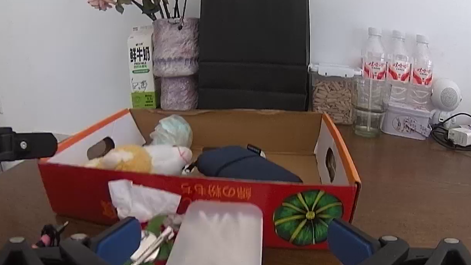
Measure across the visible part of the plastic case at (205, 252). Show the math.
Physical span ≈ 6.4 cm
Endpoints: (170, 251), (262, 255)
Span in pixels = √((262 - 170)² + (255 - 251)²) = 92 px
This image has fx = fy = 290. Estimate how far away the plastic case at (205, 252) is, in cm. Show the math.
Depth = focal length × physical span / span in pixels = 290 × 6.4 / 92 = 20.2 cm
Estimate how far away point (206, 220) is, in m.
0.214
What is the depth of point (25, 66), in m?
1.030
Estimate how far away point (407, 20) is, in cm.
55.6
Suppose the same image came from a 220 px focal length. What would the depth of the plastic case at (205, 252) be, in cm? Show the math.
Depth = focal length × physical span / span in pixels = 220 × 6.4 / 92 = 15.3 cm
